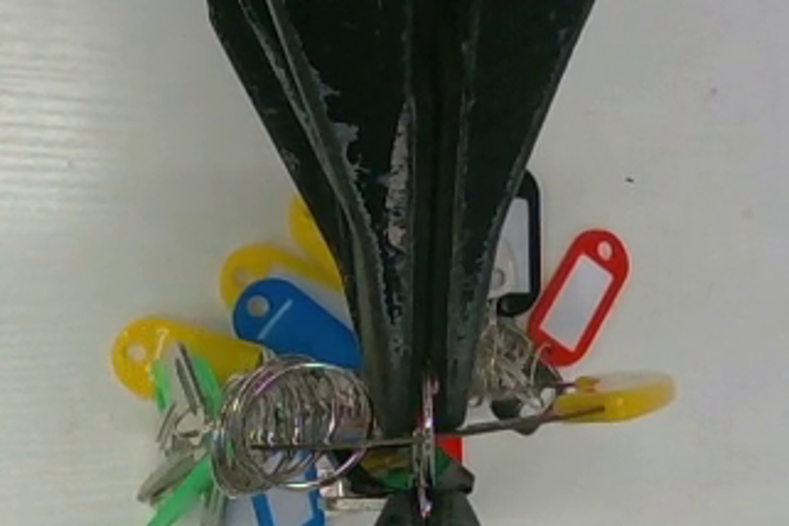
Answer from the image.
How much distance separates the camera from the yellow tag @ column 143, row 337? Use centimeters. Around 26.3 centimeters
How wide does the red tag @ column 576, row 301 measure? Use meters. Around 0.022 meters
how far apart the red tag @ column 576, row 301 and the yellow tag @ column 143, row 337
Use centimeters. Around 13.5 centimeters
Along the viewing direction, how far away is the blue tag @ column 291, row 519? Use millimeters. Around 278 millimeters
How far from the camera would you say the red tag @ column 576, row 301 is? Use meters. Around 0.311 meters
